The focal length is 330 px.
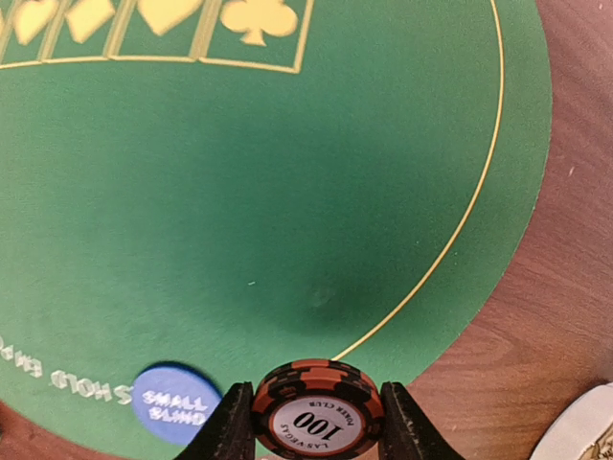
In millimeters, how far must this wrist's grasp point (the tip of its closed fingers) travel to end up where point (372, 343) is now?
53

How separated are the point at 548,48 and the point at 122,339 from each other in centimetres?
27.7

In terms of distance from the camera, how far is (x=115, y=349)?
129 millimetres

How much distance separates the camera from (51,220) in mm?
121

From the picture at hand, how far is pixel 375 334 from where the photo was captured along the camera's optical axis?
0.14 m

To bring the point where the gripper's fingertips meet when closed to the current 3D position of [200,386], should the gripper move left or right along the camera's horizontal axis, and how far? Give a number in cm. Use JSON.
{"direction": "left", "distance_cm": 5.2}

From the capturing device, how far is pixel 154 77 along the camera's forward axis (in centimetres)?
12.0

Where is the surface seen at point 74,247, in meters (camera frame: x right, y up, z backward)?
(-0.111, -0.009, -0.124)

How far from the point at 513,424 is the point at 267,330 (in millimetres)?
174

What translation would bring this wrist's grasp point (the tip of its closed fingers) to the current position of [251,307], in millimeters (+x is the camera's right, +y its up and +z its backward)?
(-27, 21, -41)

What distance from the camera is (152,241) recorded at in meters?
0.13

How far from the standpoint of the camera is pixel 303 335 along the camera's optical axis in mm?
136

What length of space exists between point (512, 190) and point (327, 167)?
3.67 inches

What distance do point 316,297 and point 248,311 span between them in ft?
0.10

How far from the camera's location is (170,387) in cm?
13.0

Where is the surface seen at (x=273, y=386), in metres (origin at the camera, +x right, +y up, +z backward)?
(-0.010, -0.043, -0.080)

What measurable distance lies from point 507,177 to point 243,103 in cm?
12.6

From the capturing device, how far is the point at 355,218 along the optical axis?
0.436 ft

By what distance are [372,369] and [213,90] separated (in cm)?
14.2

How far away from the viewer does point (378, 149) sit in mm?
131

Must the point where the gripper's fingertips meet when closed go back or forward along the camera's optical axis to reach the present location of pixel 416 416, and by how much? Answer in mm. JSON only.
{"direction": "back", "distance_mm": 22}

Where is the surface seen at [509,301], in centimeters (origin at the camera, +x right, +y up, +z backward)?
(10.3, -3.8, -14.5)
